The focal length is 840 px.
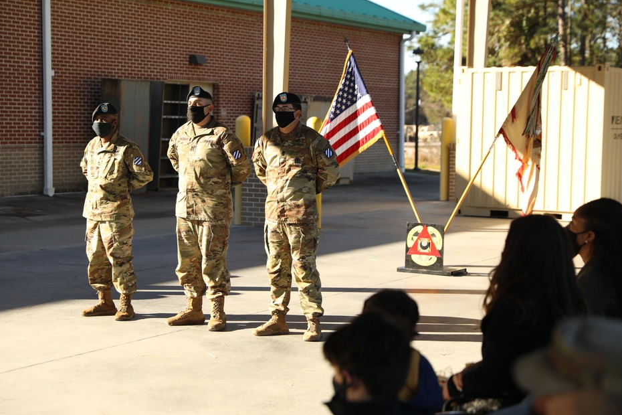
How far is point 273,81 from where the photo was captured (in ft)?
39.5

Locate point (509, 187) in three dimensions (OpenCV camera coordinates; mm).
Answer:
(3558, -366, 15046)

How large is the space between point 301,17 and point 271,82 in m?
11.5

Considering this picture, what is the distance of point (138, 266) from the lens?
31.7 feet

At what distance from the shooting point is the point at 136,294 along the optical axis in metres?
8.08

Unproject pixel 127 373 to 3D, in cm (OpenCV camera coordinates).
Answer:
(-120, 109, 549)

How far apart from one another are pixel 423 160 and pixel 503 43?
9917 millimetres

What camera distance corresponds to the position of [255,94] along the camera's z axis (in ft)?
73.3

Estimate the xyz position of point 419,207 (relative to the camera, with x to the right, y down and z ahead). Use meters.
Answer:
(2.19, 0.01, 16.87)

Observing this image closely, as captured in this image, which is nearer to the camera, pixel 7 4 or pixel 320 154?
pixel 320 154

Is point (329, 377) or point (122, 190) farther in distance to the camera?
point (122, 190)

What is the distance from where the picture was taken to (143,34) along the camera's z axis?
1963 cm

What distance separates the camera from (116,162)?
6.84 meters

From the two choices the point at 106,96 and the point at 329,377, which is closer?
the point at 329,377

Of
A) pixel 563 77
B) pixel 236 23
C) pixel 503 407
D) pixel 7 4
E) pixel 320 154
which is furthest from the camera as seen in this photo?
pixel 236 23

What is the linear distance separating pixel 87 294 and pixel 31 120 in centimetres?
1069

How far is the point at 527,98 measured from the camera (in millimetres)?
9031

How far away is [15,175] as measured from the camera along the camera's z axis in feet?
57.2

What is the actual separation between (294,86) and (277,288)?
17.5 meters

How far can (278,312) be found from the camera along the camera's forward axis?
657 cm

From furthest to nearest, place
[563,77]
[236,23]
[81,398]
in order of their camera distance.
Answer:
[236,23] → [563,77] → [81,398]

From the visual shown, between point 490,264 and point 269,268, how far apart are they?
4534 mm

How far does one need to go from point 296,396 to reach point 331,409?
2.37 meters
